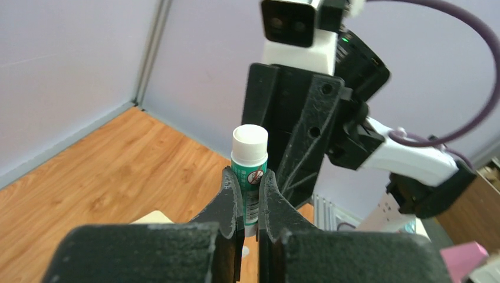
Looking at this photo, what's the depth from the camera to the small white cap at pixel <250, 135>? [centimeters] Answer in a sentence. The small white cap at pixel <250, 135> lies at roughly 12.3 cm from the camera.
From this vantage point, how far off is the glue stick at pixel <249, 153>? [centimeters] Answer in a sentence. The glue stick at pixel <249, 153> lies at roughly 12.0 cm from the camera.
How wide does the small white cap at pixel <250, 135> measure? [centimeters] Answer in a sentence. The true width of the small white cap at pixel <250, 135> is 1.6 cm.
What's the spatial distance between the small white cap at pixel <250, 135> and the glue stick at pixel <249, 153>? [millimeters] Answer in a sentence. The vector from the small white cap at pixel <250, 135> to the glue stick at pixel <249, 153> has a length of 9 mm.
